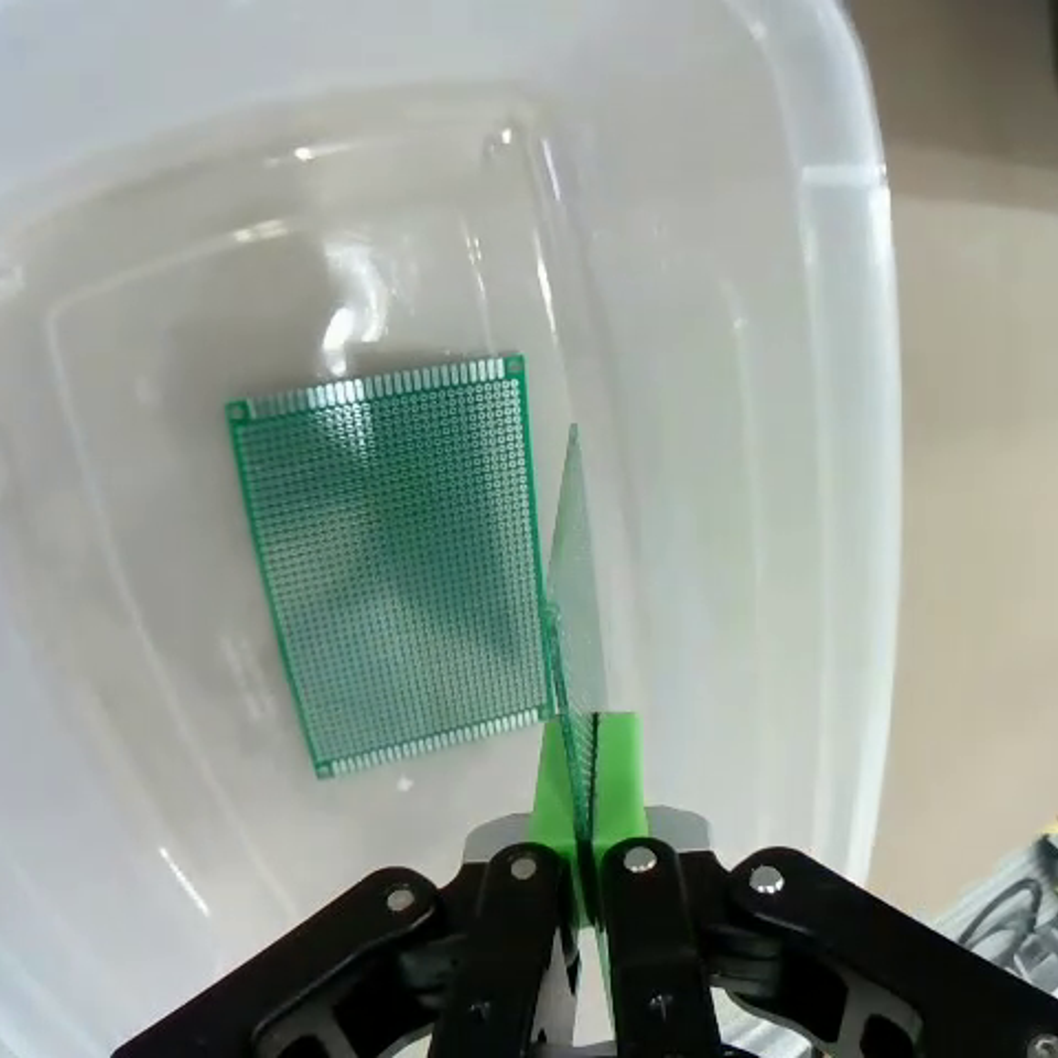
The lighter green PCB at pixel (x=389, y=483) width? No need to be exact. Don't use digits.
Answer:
eight centimetres
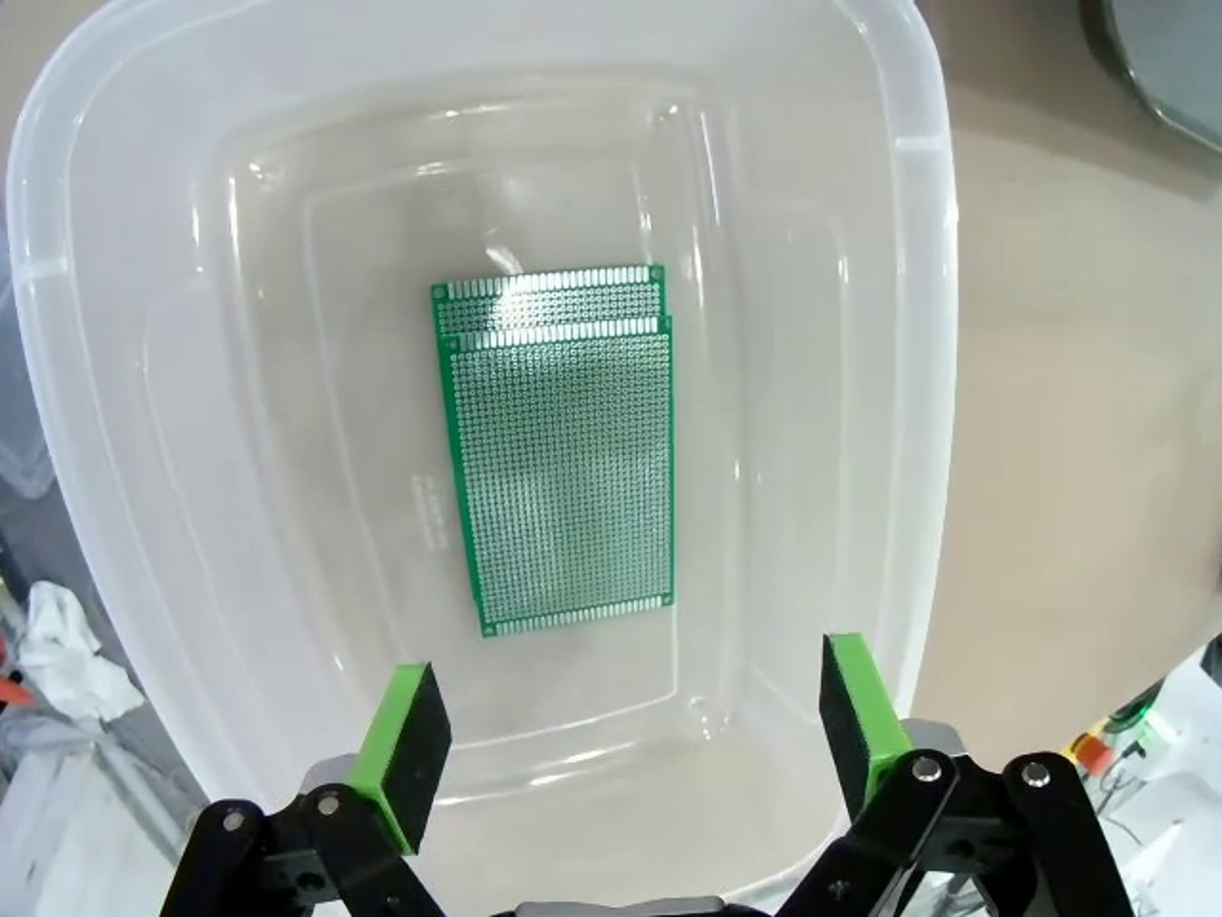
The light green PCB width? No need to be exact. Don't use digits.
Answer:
eight centimetres
